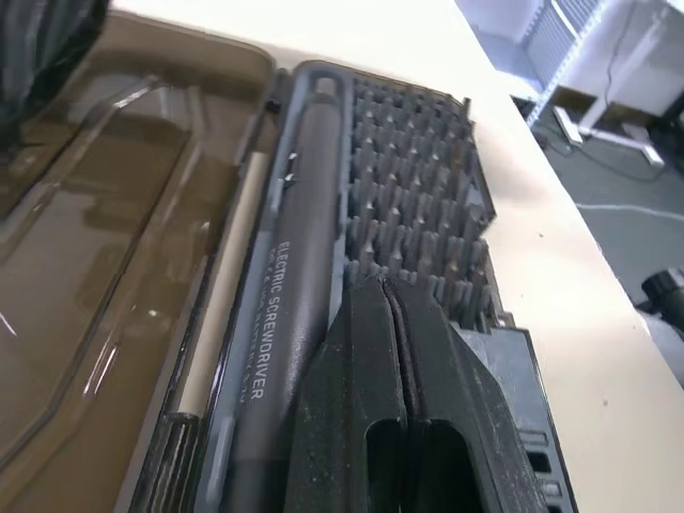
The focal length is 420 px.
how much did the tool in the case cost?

Can't tell its price from a photo.

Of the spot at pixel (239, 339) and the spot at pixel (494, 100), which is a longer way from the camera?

the spot at pixel (494, 100)

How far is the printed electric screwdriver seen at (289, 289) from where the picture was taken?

approximately 10.0 cm

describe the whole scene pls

An open case with a translucent brown lid lies on a pale work surface, holding a dark grey electric screwdriver and a rack of bits. Black gripper jaws reach in from the bottom of the frame. Beyond the table edge there's a grey floor with cables and some white metal framework.

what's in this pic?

A close-up of an open tool case on a pale table, with a dark electric screwdriver beside rows of small bits and black gripper jaws in front.

